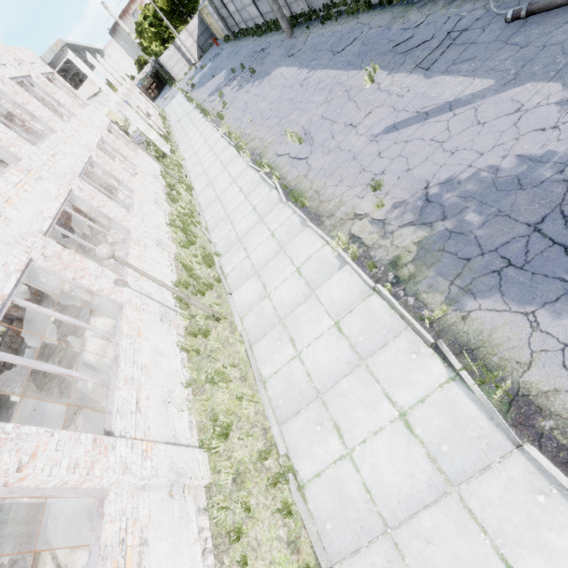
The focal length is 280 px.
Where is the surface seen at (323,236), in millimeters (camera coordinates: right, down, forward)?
(969, -1165, 6969)

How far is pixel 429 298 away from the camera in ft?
15.9

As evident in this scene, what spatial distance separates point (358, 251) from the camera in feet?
20.6

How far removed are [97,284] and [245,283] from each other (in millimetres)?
3707

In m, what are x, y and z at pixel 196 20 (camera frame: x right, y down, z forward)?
(-12.88, -38.77, 41.84)

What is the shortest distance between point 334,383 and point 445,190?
14.5 ft

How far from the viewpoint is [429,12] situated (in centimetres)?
963

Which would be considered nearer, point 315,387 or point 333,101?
point 315,387

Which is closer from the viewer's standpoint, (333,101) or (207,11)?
(333,101)

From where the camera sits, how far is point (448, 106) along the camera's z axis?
688 cm

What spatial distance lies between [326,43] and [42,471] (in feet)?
61.1

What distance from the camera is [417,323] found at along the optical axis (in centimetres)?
462

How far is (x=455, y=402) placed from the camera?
3.92 meters

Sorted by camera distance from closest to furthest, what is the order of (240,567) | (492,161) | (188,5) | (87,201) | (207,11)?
(240,567) → (492,161) → (87,201) → (207,11) → (188,5)

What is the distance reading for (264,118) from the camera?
14.0 metres

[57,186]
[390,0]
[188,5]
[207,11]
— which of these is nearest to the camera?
[57,186]

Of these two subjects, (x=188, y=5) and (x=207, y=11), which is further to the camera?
(x=188, y=5)

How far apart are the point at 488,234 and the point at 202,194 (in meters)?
12.1

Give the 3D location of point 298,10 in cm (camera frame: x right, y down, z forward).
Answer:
(100, -1862, 1931)

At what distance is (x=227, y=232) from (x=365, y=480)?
8.47m

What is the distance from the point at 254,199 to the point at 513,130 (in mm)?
7389

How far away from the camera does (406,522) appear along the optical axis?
360cm

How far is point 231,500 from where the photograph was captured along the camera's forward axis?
5125 mm
